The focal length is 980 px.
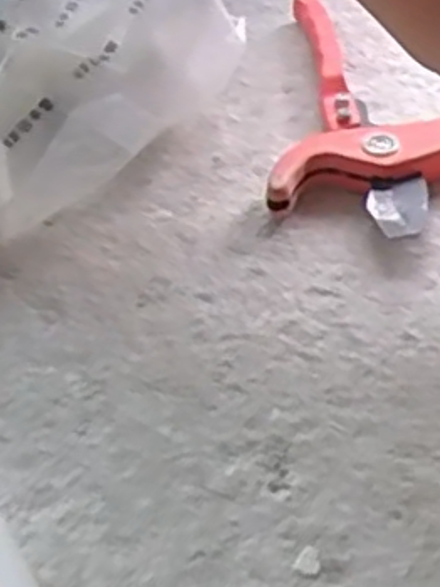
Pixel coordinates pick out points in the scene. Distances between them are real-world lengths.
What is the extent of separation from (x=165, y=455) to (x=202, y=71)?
182 millimetres

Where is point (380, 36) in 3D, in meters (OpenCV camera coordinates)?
(0.095, -0.153, 0.565)

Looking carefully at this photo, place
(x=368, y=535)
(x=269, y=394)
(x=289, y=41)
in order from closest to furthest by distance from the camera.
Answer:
(x=368, y=535) < (x=269, y=394) < (x=289, y=41)

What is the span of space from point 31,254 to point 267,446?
15.2 cm

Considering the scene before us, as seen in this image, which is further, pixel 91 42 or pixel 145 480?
pixel 91 42

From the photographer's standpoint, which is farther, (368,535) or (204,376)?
(204,376)

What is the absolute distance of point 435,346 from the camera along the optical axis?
40.4 centimetres

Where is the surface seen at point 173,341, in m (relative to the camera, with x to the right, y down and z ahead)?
(-0.019, 0.019, 0.416)

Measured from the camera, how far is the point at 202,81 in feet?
1.501

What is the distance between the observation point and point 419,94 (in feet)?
1.711

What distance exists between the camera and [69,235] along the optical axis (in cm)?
46.4

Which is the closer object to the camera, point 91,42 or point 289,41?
point 91,42

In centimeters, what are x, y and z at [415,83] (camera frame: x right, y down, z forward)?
(10.8, -11.6, 52.6)

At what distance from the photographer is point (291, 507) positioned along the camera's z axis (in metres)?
0.360

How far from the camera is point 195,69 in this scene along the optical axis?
45.2cm

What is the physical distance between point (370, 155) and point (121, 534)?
0.208m

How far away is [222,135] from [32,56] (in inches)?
4.72

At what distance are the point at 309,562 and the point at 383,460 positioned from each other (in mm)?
49

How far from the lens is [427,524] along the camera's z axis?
0.352m

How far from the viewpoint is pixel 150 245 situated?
17.94 inches

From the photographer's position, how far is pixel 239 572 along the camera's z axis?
0.345 metres

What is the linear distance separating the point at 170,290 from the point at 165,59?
4.15 inches

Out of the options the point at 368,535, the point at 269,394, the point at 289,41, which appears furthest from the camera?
the point at 289,41
